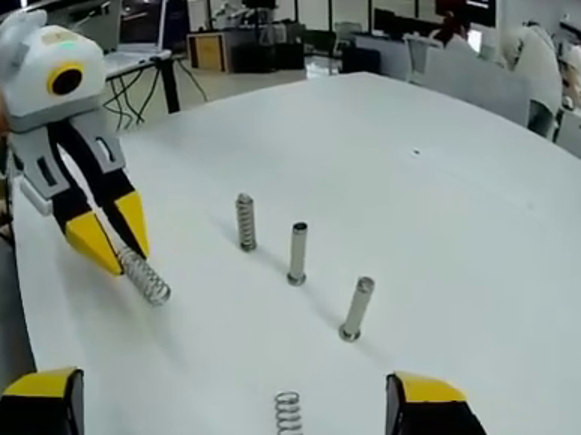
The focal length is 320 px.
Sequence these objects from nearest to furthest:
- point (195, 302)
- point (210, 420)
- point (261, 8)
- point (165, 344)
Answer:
1. point (210, 420)
2. point (165, 344)
3. point (195, 302)
4. point (261, 8)

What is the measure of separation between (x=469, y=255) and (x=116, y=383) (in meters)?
0.358

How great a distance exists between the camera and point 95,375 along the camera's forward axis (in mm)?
182

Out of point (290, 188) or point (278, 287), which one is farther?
point (290, 188)

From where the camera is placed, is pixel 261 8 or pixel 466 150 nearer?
pixel 466 150

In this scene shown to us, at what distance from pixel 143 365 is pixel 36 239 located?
25.3cm

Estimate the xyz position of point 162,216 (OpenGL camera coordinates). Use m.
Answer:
(-0.148, 0.002, -0.348)

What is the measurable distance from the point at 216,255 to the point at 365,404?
191 mm

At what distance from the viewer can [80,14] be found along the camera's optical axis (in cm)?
394.9

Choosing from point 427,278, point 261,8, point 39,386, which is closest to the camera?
point 39,386

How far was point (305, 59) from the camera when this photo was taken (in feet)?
15.766

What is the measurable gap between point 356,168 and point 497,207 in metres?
0.224

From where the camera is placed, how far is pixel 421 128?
63.0 centimetres

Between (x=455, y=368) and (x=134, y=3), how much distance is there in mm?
900

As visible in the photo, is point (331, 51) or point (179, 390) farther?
point (331, 51)

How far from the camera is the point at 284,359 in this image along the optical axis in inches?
8.40

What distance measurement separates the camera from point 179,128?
59.1 centimetres

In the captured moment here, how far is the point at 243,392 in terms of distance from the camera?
190mm

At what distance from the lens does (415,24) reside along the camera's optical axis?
4234 millimetres

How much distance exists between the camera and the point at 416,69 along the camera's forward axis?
4.057 feet

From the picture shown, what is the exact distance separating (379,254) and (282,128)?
13.85 inches

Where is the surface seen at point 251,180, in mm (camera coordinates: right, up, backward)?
(-51, 49, -418)

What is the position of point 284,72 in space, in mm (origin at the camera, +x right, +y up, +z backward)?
(-16, 2278, -4649)
